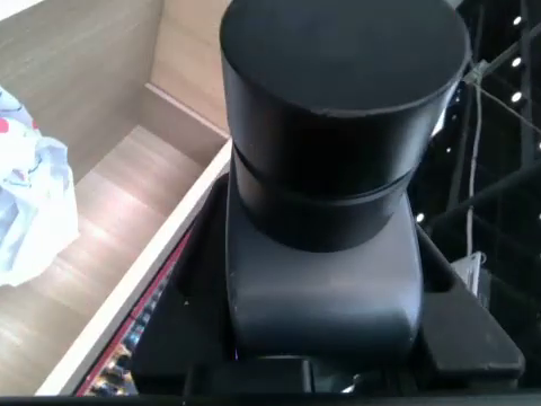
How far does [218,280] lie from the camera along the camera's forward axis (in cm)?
8.2

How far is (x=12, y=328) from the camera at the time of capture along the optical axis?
1.939ft

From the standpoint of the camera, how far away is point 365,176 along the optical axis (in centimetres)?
5.4

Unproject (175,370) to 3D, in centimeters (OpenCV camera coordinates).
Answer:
(-1.7, 3.1, 6.6)

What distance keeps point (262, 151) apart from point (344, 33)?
2.0cm

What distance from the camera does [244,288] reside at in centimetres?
6.8

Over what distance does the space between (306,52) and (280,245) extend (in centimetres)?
3.6

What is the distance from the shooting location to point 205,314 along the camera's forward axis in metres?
0.075

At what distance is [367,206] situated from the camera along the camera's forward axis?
58 millimetres

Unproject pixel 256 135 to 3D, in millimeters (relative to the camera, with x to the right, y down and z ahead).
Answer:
(-2, -10, 52)

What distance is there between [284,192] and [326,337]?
0.032 metres

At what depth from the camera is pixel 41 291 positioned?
63.3 centimetres

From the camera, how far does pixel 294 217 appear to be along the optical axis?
6.1cm

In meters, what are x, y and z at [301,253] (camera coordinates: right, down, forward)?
(0.006, 0.009, 0.070)

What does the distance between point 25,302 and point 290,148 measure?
73.1 cm

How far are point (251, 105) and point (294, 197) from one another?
0.016m

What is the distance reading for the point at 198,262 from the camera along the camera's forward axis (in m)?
0.086
